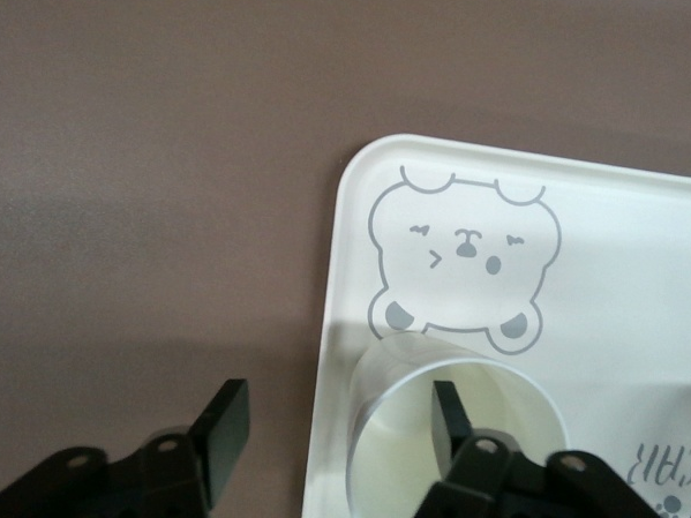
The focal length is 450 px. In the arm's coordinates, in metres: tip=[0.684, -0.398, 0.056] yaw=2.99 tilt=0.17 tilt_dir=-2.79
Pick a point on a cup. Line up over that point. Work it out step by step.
Cup: pixel (392, 465)
Spot straight below the gripper: (338, 415)
Error right in the picture ~ 0.026 m
Error up in the picture ~ -0.037 m
Picture right, in the arm's axes = (cos(yaw), sin(yaw)) = (cos(2.99), sin(2.99)) = (-0.989, 0.151)
Picture up, in the arm's axes = (-sin(yaw), cos(yaw)) = (-0.151, -0.989)
Move = error right * picture right + error up * picture up = 0.026 * (-0.989, 0.151) + (-0.037) * (-0.151, -0.989) = (-0.020, 0.041) m
Target = tip + move = (0.684, -0.398) + (-0.020, 0.041) = (0.664, -0.357) m
Length of the move = sqrt((-0.020)**2 + 0.041**2) = 0.046 m
Lined up before moving (within 0.02 m)? 0.046 >= 0.02, so no
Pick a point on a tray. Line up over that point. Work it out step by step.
Tray: pixel (583, 275)
Spot straight below the gripper: (338, 415)
Error right in the picture ~ 0.135 m
Error up in the picture ~ 0.044 m
Picture right, in the arm's axes = (cos(yaw), sin(yaw)) = (cos(2.99), sin(2.99)) = (-0.989, 0.151)
Picture up, in the arm's axes = (-sin(yaw), cos(yaw)) = (-0.151, -0.989)
Move = error right * picture right + error up * picture up = 0.135 * (-0.989, 0.151) + 0.044 * (-0.151, -0.989) = (-0.140, -0.023) m
Target = tip + move = (0.684, -0.398) + (-0.140, -0.023) = (0.544, -0.421) m
Length of the move = sqrt((-0.140)**2 + (-0.023)**2) = 0.142 m
Lined up before moving (within 0.02 m)? 0.142 >= 0.02, so no
